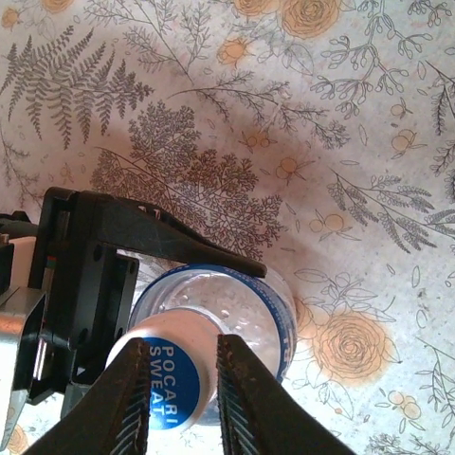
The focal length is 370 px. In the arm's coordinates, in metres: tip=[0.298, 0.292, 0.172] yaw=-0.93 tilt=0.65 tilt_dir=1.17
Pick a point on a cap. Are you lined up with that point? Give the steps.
Cap: at (169, 381)
Spot straight below the gripper: (187, 353)
Offset right in the picture ≈ -0.005 m
Offset up in the picture ≈ -0.008 m
Picture right, in the arm's axes = (cos(yaw), sin(yaw)) = (cos(-0.93), sin(-0.93)) = (0.598, -0.802)
Picture up, in the arm's axes = (-sin(yaw), cos(yaw)) = (0.802, 0.598)
Move = offset right * picture right + offset up * picture up = -0.005 * (0.598, -0.802) + (-0.008) * (0.802, 0.598) = (-0.009, -0.001) m
Goal = tip + move = (0.298, 0.292) + (-0.009, -0.001) = (0.289, 0.291) m
Length of the move = sqrt((-0.009)^2 + (-0.001)^2) = 0.009 m
Lined up (within 0.02 m)? 0.009 < 0.02, so yes
